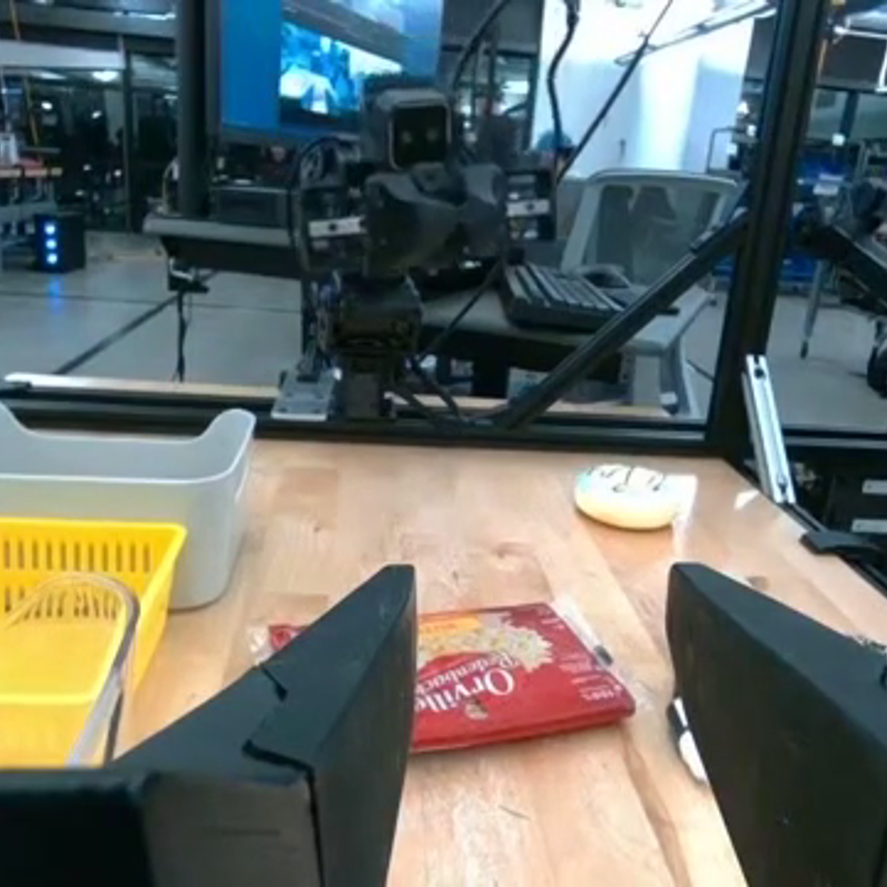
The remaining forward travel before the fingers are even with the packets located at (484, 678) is 0.220 meters.
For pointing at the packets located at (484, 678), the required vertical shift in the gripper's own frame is down.
